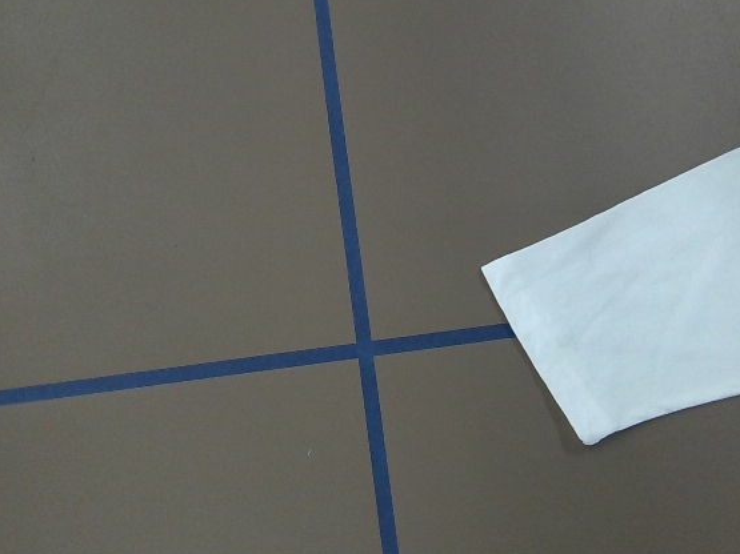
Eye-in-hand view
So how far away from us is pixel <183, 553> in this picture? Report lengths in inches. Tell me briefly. Maybe 15.0 inches.
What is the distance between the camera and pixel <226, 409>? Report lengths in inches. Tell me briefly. About 15.6 inches.
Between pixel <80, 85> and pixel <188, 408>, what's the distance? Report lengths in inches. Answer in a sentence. They're about 9.3 inches apart.
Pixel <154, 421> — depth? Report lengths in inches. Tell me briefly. 15.6 inches.
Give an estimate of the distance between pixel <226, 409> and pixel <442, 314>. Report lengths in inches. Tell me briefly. About 5.9 inches.
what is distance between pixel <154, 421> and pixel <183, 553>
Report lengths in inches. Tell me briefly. Just about 3.3 inches.
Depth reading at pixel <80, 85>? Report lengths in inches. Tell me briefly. 17.2 inches from the camera.
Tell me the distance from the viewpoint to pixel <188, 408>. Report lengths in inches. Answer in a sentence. It's 15.6 inches away.
